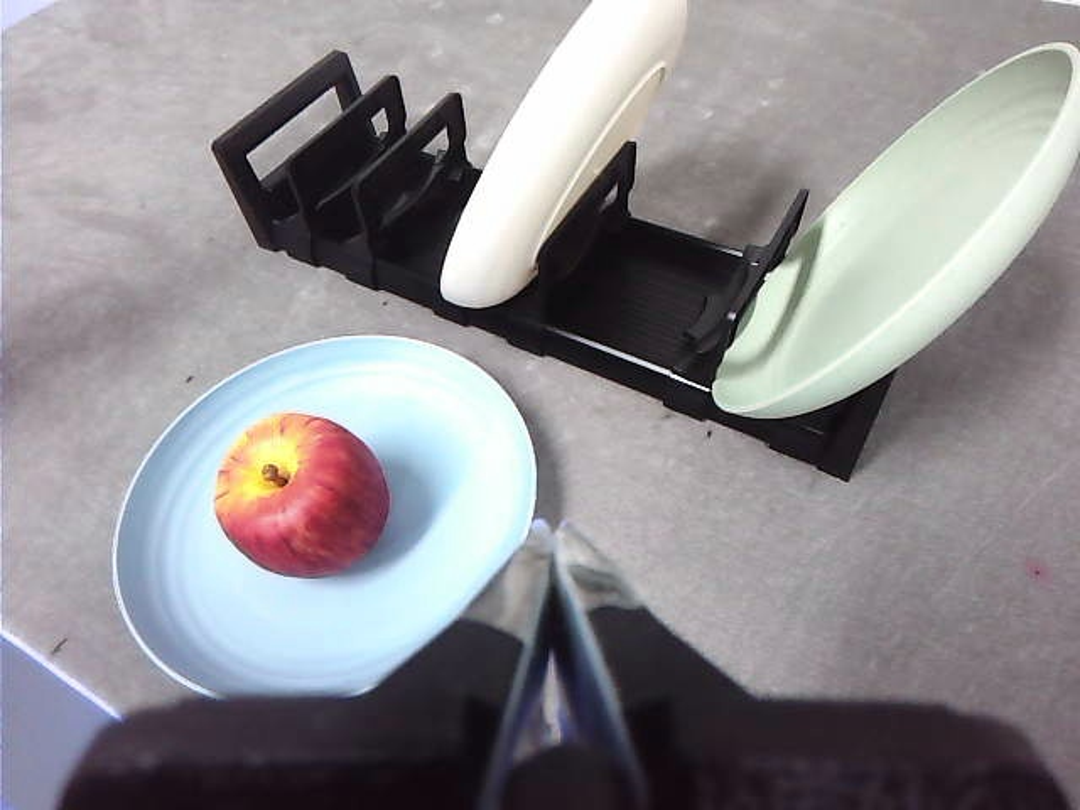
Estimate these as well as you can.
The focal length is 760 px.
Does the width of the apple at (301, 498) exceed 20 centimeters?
no
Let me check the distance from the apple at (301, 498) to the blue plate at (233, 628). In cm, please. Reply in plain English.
8.3 centimeters or so.
